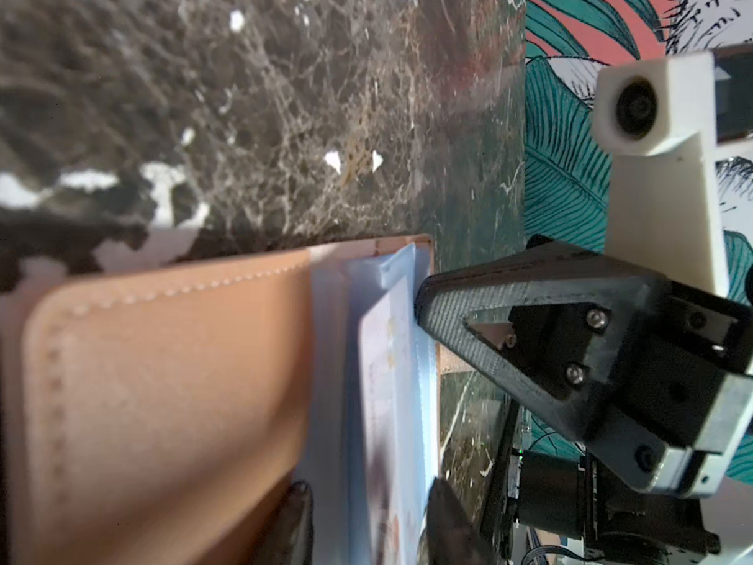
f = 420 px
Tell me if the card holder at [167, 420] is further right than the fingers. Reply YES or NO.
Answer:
NO
